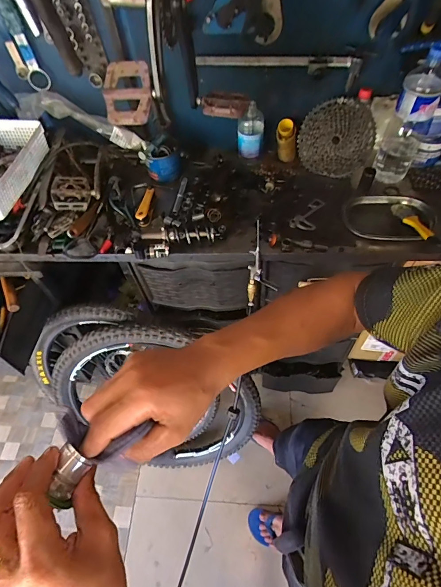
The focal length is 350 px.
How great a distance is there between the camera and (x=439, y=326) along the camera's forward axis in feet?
0.924

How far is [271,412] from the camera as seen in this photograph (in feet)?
4.660

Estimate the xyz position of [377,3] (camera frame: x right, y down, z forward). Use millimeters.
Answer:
(321, -592, 705)

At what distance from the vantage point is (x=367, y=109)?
2.916 ft

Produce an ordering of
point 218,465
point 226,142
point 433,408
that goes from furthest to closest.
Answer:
point 218,465, point 226,142, point 433,408

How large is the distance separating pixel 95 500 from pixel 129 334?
0.713 meters

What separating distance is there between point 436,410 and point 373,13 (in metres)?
0.868

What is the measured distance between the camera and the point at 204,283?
949 millimetres

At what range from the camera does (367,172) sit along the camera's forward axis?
90.3cm

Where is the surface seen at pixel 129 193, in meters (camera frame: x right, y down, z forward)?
(-0.257, -0.282, 0.971)

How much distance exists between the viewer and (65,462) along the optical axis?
287 mm

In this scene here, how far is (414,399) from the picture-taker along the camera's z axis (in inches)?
10.60

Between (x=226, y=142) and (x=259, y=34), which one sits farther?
(x=226, y=142)

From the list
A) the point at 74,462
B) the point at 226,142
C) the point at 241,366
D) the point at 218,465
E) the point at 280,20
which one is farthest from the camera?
the point at 218,465

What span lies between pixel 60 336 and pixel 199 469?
0.709 m

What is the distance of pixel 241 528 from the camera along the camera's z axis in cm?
123.6

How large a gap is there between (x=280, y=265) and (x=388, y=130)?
0.468m

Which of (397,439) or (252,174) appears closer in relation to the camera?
(397,439)

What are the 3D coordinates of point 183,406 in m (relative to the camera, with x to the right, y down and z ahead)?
(-0.033, 0.101, 0.309)

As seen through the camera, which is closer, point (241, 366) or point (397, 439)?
point (397, 439)

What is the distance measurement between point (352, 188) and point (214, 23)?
0.530 meters

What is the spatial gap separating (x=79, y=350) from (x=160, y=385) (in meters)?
0.829

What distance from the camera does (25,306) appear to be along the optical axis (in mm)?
1098
